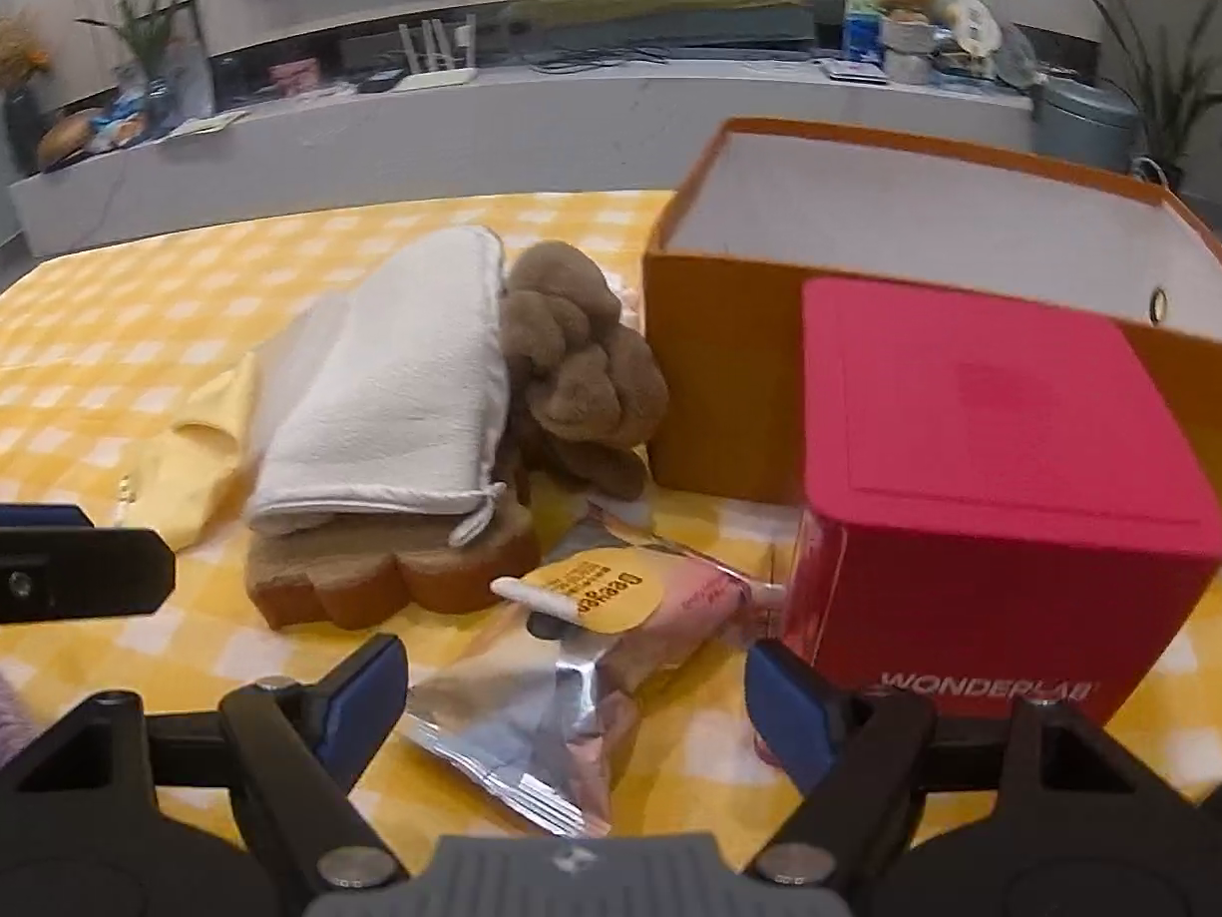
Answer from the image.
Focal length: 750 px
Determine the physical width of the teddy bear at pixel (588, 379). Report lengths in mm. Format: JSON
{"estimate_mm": 55}
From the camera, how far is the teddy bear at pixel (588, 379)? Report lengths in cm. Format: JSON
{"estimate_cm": 26.3}
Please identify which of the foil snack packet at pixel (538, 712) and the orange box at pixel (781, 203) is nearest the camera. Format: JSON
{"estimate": "foil snack packet"}
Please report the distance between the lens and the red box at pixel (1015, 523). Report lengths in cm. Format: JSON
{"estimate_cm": 14.8}
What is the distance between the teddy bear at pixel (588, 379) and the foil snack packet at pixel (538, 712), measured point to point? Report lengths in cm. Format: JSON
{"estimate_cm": 11.6}
